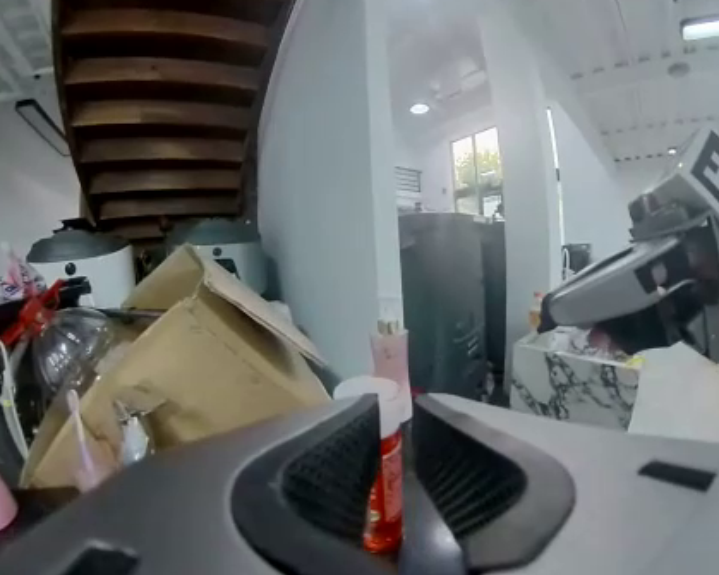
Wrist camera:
1. Given the point at (481,392) and the point at (230,127), return the one closer to the camera. Use a full sentence.
Checking the point at (481,392) against the point at (230,127), the one with less depth is the point at (481,392).
2. Am I right that the point at (496,297) is closer to the camera than the point at (229,388), or not? True or false?
false
3. Distance of the point at (232,79) from the lens? Use a full sentence.
The picture puts the point at (232,79) at a depth of 1.23 m.
4. What distance is there between the point at (232,79) and the point at (230,127)? Use a full sentence.
The point at (232,79) and the point at (230,127) sit about 0.33 m from each other.
